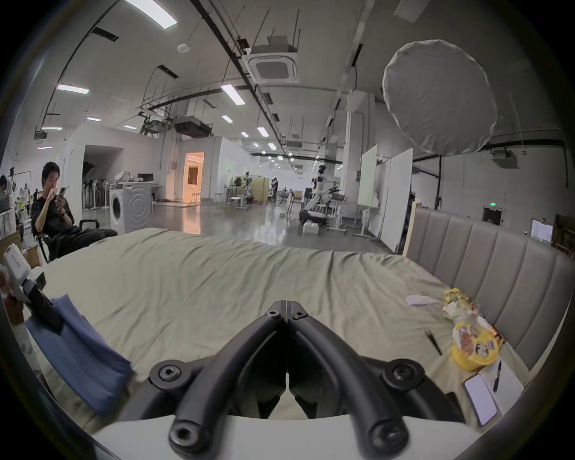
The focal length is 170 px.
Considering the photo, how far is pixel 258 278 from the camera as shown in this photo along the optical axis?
0.621m

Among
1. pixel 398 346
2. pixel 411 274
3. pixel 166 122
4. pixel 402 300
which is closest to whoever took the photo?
pixel 398 346

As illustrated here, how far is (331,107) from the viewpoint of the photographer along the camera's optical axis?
213.50 inches

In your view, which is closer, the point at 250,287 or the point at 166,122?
the point at 250,287

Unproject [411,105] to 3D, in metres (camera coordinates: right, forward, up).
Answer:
(0.808, 0.704, 0.814)

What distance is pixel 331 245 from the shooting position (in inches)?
114.73

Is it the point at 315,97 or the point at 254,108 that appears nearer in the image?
the point at 315,97

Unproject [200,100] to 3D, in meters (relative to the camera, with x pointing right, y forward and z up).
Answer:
(-3.685, 5.192, 5.483)

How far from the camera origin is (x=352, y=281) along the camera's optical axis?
2.159 feet

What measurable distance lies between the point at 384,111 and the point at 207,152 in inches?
307.65

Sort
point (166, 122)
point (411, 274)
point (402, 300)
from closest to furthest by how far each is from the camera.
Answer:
1. point (402, 300)
2. point (411, 274)
3. point (166, 122)

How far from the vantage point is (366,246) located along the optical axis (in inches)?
117.30

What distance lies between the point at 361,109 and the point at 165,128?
807.5 cm

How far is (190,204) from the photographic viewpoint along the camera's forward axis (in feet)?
19.161

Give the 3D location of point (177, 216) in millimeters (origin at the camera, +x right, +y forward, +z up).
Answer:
(-3081, 4099, 371)

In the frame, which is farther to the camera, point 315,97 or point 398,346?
point 315,97

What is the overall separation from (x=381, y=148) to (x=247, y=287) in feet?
25.468

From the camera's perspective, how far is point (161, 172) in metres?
5.820

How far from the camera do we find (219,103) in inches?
217.61

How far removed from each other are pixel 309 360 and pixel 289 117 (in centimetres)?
835.4

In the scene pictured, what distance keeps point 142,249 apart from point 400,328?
45.22 inches

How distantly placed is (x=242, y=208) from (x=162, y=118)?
531.4 centimetres

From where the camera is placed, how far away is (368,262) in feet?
2.822
